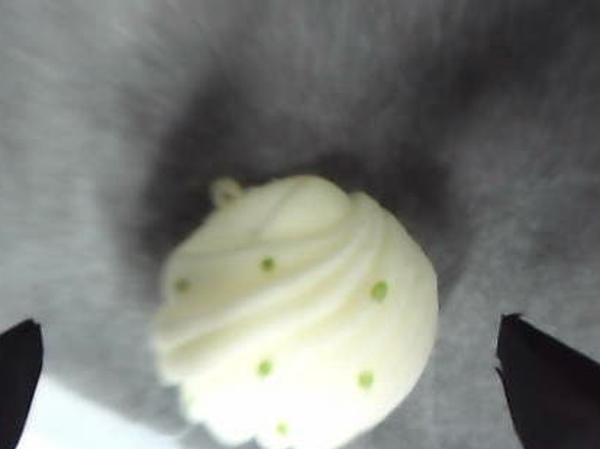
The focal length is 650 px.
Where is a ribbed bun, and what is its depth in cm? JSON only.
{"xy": [294, 313], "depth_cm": 12.0}
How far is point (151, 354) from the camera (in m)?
0.15
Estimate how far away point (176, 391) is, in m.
0.16
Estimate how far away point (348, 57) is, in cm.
13.0
